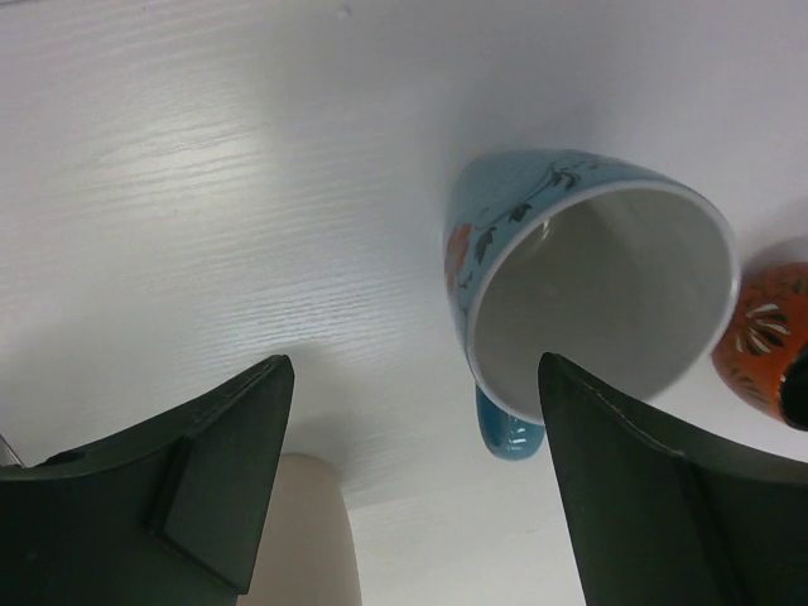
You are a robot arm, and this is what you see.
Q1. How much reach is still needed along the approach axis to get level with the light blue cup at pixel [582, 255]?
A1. Around 2.7in to go.

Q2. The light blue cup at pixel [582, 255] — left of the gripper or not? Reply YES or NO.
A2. NO.

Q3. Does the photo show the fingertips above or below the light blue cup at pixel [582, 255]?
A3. In the photo, the fingertips are below the light blue cup at pixel [582, 255].

